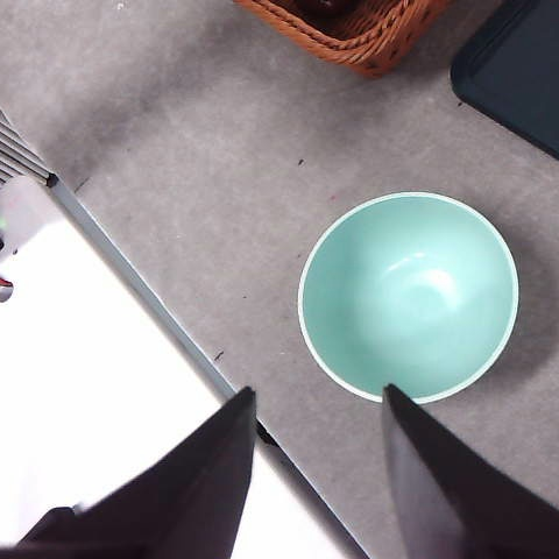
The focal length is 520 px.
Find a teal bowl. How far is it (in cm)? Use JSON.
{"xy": [407, 299], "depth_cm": 33.6}
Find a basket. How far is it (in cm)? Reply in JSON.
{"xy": [368, 40], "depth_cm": 33.6}
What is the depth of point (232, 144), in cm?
43.0
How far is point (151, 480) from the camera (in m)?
0.081
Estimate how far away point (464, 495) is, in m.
0.076
